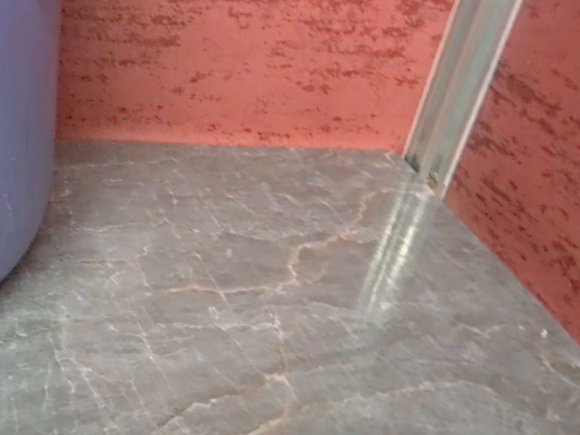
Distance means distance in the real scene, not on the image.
The vector from the spot at pixel (447, 50) to the spot at pixel (218, 101) has a length of 19.7 centimetres.
As far as I can tell, the spot at pixel (460, 272) is 39.5 centimetres from the camera.
The camera is separated from the spot at pixel (447, 50) by 53.7 centimetres.
Between the spot at pixel (218, 101) and the spot at pixel (85, 384), the one closer to the camera is the spot at pixel (85, 384).
Taking the spot at pixel (398, 323) as the reference, the spot at pixel (478, 10) is farther away by 16.9 centimetres.
The spot at pixel (255, 197) is at a depth of 42.3 centimetres.
